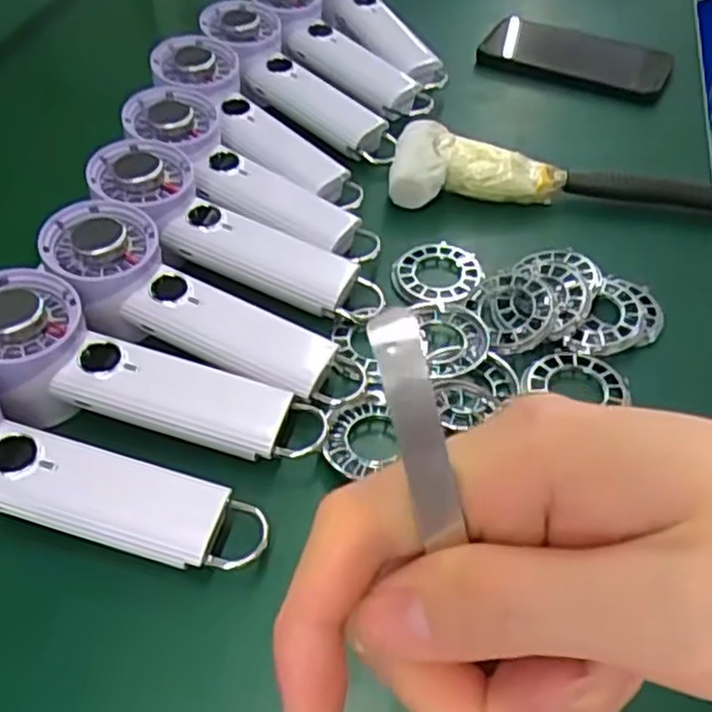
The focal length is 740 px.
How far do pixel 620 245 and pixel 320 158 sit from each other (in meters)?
0.227

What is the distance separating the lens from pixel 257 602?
340mm

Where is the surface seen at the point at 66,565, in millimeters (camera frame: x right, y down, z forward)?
(-131, 95, 336)

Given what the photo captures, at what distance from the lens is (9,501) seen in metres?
0.337

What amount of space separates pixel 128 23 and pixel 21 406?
3.833 ft

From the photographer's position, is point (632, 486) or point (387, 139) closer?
point (632, 486)

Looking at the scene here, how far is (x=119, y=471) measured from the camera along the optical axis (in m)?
0.348

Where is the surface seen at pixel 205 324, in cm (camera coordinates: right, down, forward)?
(-8.3, -1.7, 41.0)

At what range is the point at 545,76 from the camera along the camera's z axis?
2.182 ft

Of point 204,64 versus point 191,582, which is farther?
point 204,64

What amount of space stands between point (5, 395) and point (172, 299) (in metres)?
0.097

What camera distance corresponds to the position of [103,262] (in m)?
0.407

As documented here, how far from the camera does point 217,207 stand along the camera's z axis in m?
0.468

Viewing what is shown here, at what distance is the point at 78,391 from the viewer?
1.234ft

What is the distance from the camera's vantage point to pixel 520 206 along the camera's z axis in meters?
0.542

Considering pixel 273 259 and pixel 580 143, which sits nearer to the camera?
pixel 273 259

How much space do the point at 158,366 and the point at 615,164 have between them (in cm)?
51.0

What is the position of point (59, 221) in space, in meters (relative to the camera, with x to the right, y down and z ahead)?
(-0.168, -0.076, 0.421)

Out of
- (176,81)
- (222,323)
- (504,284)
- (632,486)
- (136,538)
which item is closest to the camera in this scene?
(632,486)

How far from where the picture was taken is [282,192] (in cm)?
49.1

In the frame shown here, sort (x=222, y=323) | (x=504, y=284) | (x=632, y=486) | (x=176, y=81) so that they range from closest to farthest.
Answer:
(x=632, y=486) → (x=222, y=323) → (x=504, y=284) → (x=176, y=81)

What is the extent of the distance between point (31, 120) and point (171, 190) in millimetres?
998

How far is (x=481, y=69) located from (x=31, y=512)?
21.09 inches
